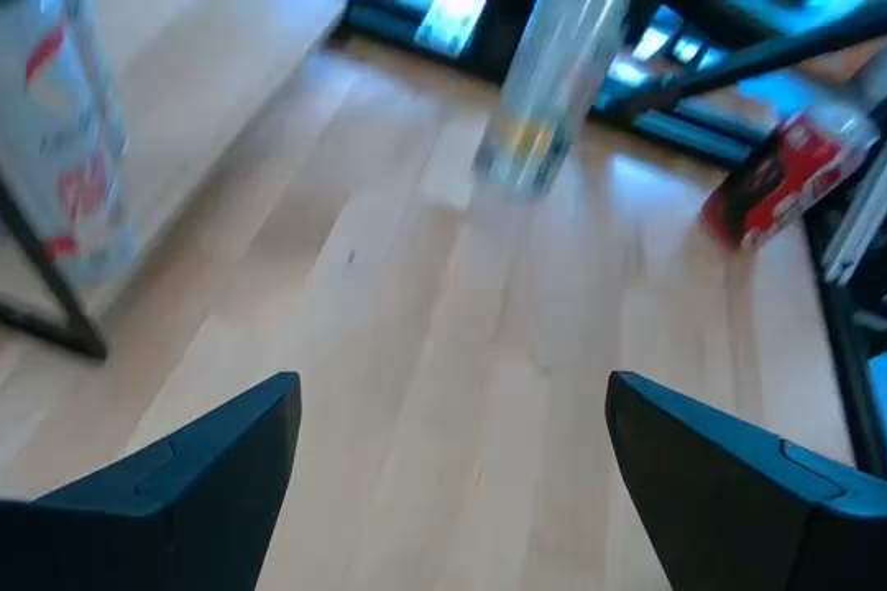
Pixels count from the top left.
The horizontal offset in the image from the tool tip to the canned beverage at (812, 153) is 0.304 meters to the right.
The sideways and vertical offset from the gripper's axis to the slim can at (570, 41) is 0.089 meters to the right and 0.093 meters up.
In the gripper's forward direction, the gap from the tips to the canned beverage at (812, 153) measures 0.320 meters.
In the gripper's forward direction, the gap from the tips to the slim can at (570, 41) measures 0.244 meters.
